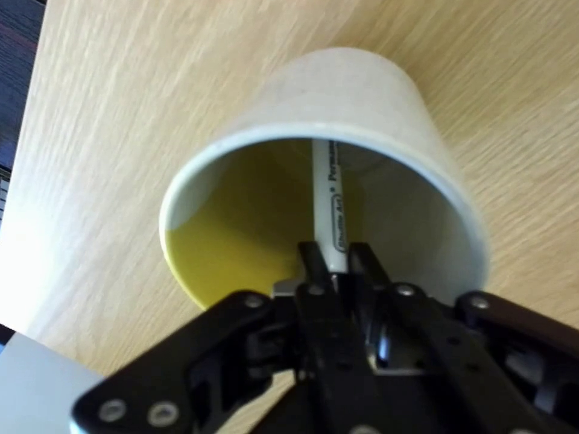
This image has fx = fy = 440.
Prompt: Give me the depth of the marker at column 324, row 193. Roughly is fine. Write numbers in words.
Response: seventeen centimetres

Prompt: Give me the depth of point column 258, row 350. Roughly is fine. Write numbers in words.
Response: twelve centimetres

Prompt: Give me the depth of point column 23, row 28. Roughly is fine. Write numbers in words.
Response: one hundred three centimetres

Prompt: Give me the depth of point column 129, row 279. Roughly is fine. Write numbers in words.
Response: thirty-three centimetres

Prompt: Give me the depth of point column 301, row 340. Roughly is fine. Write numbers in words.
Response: eleven centimetres

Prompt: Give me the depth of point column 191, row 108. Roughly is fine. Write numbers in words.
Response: twenty-two centimetres

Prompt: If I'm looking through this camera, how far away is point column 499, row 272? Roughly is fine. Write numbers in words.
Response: twenty-six centimetres

